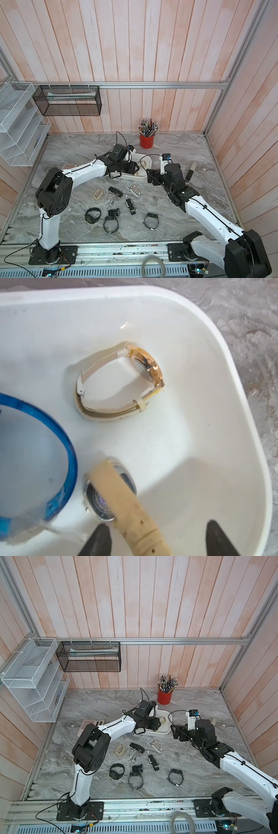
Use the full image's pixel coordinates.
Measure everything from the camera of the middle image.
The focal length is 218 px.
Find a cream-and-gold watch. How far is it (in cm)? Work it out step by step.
Position in the image: (148, 371)
Edges: (75, 400), (159, 369)
Size in pixels = √((159 - 75)² + (400 - 369)²) = 90 px
Real size ≈ 6.1 cm
Depth = focal length × real size / size in pixels = 218 × 6.1 / 90 = 14.8 cm
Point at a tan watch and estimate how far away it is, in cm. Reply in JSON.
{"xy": [121, 502], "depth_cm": 12.9}
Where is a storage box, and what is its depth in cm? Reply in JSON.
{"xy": [206, 427], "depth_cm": 16.1}
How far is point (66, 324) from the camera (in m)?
0.115
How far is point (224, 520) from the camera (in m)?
0.148
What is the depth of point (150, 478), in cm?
16.9
